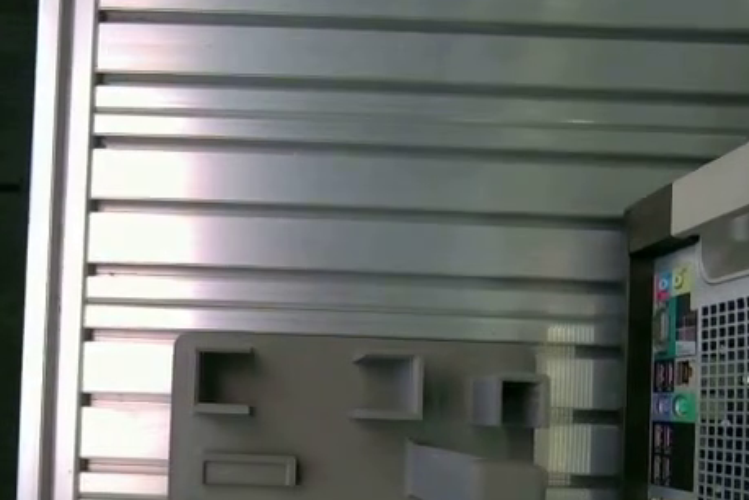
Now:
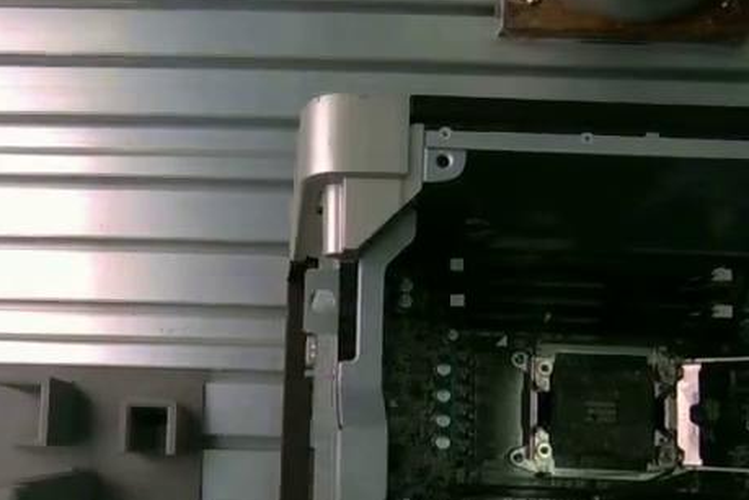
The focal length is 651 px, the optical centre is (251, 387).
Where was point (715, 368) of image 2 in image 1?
out of view
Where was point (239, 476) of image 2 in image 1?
[569, 448]
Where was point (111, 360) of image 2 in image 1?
[442, 333]
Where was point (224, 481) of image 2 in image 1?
[555, 453]
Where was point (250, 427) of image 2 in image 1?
[579, 400]
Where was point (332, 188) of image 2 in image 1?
out of view
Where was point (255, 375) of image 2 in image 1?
[583, 349]
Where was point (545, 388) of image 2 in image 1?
out of view
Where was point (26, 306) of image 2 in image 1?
[355, 278]
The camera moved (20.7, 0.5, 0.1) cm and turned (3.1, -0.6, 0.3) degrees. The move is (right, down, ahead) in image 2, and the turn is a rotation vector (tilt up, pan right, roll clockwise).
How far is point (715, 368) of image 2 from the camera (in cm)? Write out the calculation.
Match in image 1: out of view, so can't triangulate
Estimated depth ~ 36.7 cm
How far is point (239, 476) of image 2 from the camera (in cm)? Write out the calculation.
Match in image 1: (569, 448)
Lens distortion: small
Without the rotation = (569, 448) rotated by (-3.1, 0.6, -0.3) degrees = (580, 482)
Disparity in x = 580 - 239 = 341 px
Pixels from centre = 580 - 251 = 329 px
Depth = (focal length * move right - pixels from centre * move ahead) / disparity = (651 * 20.7 - 329 * 0.1) / 341 = (13475.7 - 32.9) / 341 = 13442.8 / 341 = 39.4 cm
